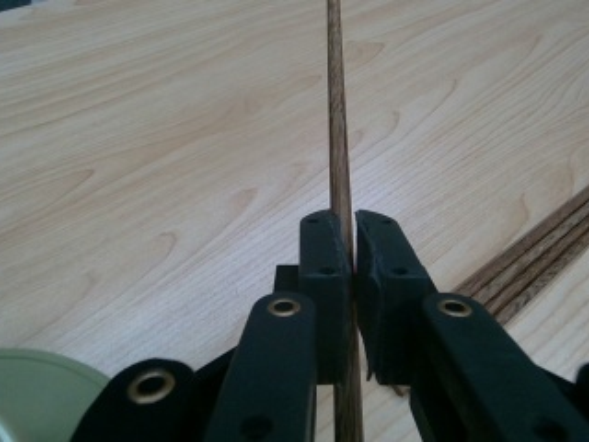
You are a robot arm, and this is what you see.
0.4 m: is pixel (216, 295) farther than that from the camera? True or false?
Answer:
False.
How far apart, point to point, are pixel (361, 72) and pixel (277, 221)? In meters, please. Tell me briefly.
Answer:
About 0.144 m apart.
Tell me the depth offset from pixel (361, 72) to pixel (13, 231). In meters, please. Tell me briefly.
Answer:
Roughly -0.086 m.
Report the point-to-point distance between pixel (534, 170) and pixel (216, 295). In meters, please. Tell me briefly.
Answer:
Just about 0.212 m.
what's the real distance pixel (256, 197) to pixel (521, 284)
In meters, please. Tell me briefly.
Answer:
Just about 0.148 m.
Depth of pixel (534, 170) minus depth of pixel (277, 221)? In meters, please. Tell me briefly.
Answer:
0.033 m.
